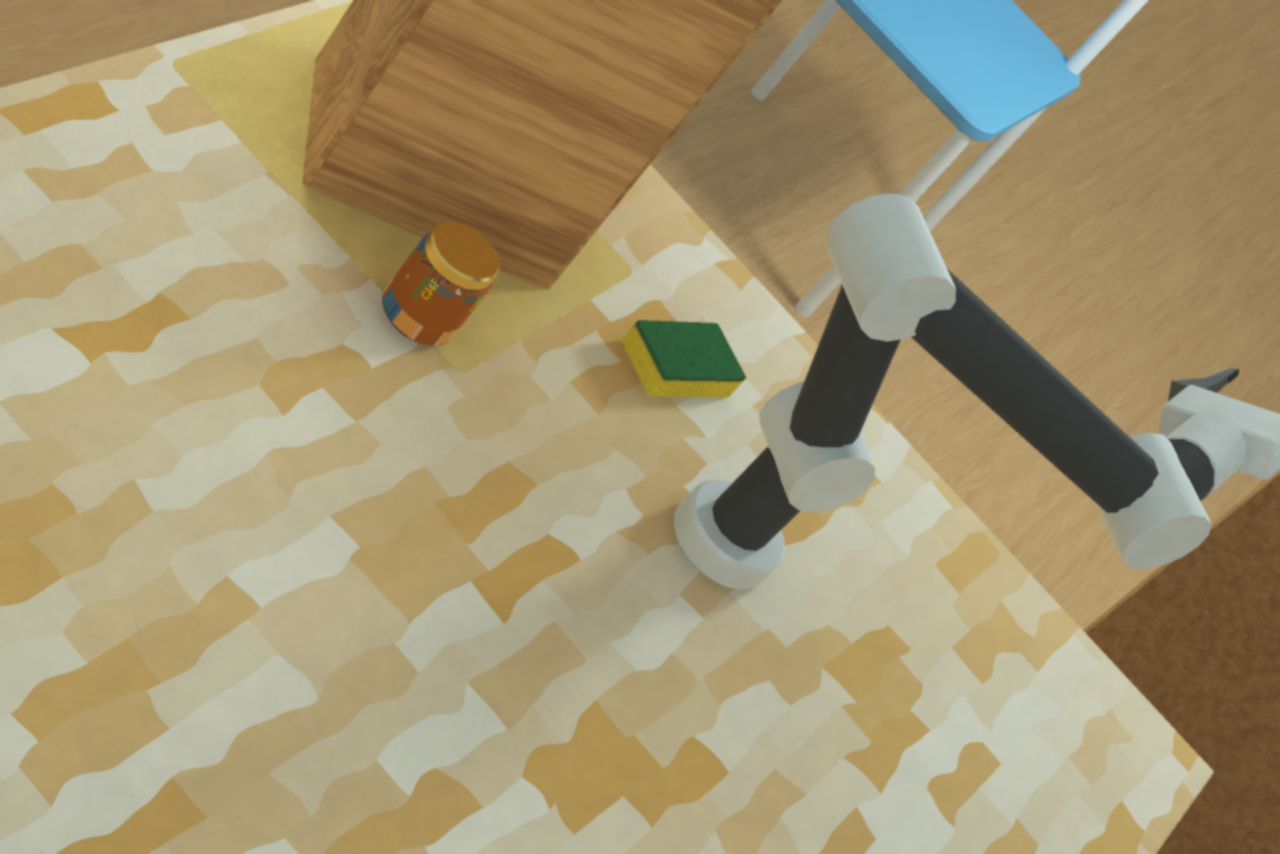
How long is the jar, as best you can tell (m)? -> 0.11 m
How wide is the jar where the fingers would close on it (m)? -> 0.07 m
